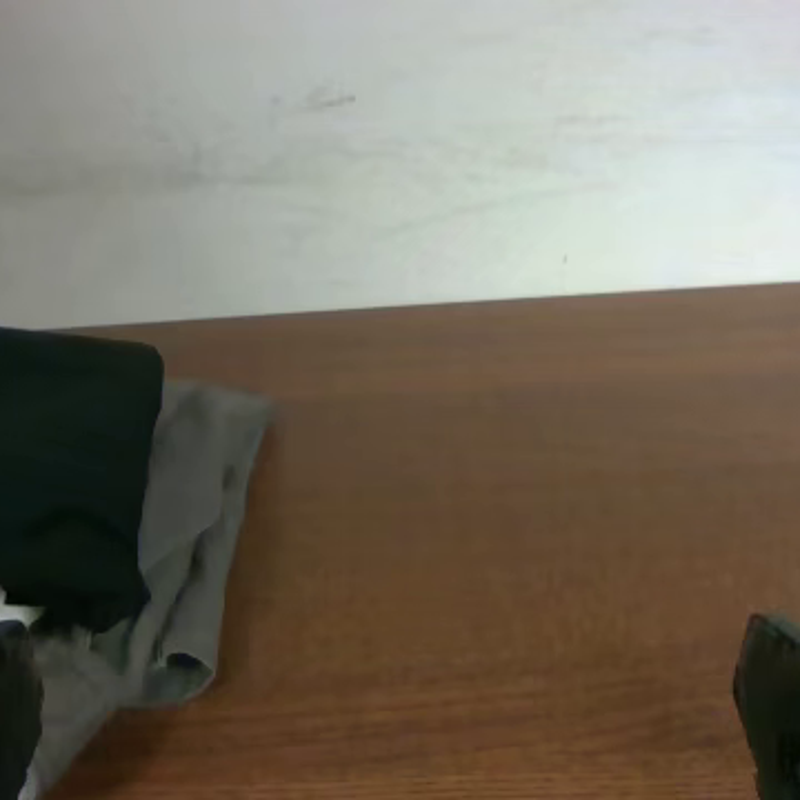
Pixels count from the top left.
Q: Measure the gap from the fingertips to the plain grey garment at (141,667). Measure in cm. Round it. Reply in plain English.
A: Close to 22 centimetres.
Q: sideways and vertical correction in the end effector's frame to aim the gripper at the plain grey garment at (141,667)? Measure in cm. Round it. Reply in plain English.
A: It's 10 centimetres to the left and 14 centimetres down.
